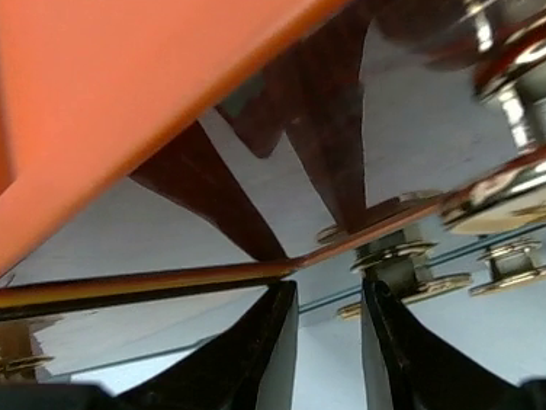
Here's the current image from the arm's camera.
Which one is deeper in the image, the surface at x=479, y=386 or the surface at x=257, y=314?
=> Probably the surface at x=257, y=314.
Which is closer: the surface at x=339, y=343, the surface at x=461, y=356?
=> I'd say the surface at x=461, y=356.
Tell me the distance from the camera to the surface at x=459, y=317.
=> About 0.279 m from the camera.
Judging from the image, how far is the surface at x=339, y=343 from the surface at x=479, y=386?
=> Best guess: 0.270 m.
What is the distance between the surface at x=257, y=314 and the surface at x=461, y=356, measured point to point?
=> Roughly 0.049 m in a straight line.
